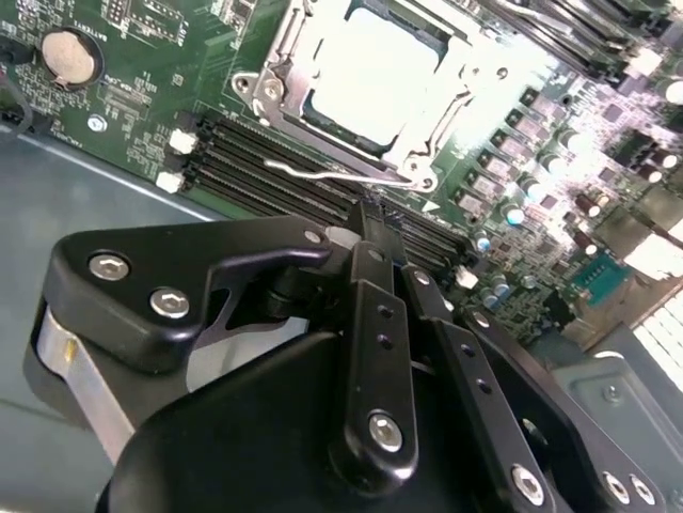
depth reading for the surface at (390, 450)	6.1 cm
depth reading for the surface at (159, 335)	6.7 cm
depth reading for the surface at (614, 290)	21.7 cm
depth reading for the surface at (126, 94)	18.3 cm
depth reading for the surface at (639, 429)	16.7 cm
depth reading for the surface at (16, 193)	19.9 cm
